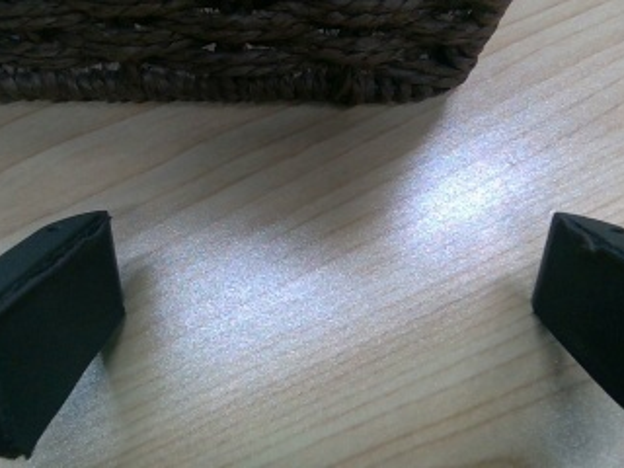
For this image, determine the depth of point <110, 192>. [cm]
10.6 centimeters
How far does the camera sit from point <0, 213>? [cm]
10.3 centimeters
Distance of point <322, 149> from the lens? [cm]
11.3 centimeters
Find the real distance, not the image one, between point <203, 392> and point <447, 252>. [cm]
6.5 centimeters
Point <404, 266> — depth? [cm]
10.2 centimeters
